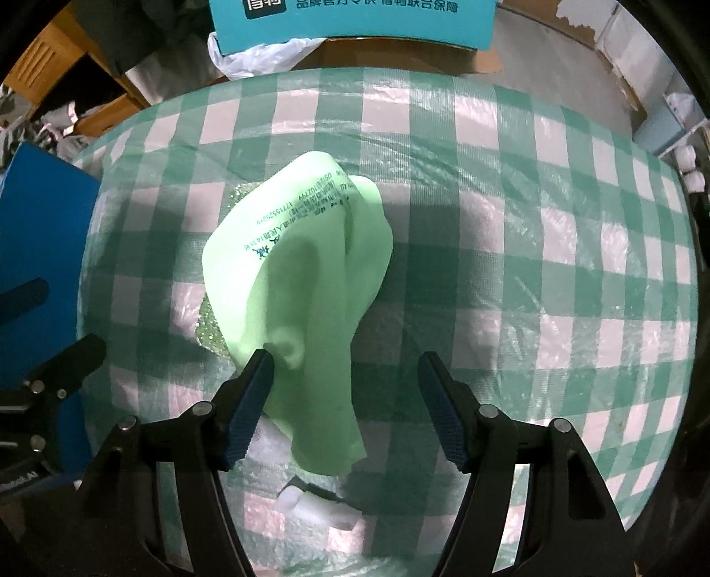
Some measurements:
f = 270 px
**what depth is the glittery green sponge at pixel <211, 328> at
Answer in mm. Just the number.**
155

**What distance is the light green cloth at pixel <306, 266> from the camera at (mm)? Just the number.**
111

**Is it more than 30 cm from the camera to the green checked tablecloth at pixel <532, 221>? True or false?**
false

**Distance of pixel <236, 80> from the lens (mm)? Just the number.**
155

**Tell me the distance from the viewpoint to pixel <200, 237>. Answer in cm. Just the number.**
16

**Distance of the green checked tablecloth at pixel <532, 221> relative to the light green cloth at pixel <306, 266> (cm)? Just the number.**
14

